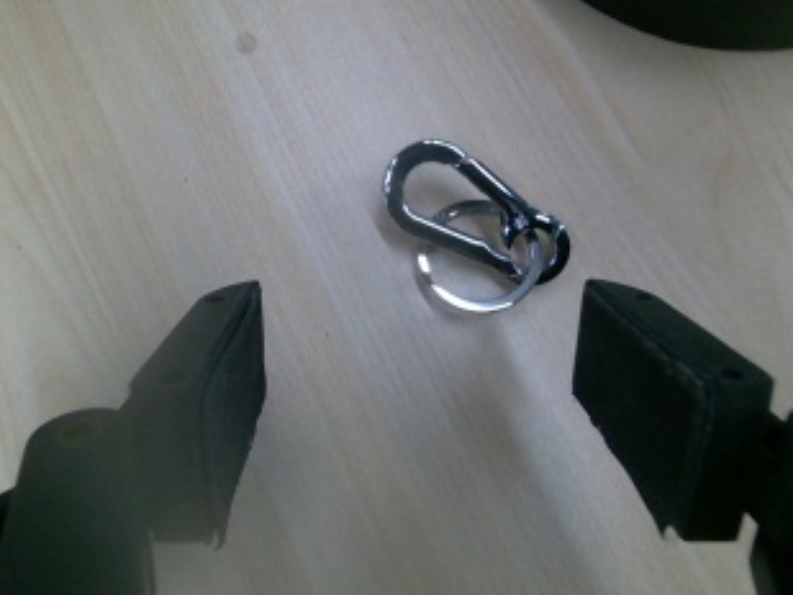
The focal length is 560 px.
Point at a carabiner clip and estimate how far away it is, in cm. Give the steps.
Position in the image: (429, 152)
Opposite edges: (388, 166), (569, 257)
Span in pixels = √((569 − 388)² + (257 − 166)²) = 203 px
True span ≈ 5.0 cm
Distance from the camera = focal length × true span / span in pixels = 560 × 5.0 / 203 = 13.8 cm
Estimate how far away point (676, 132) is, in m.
0.148
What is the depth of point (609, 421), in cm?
9.0
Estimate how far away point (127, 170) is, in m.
0.143
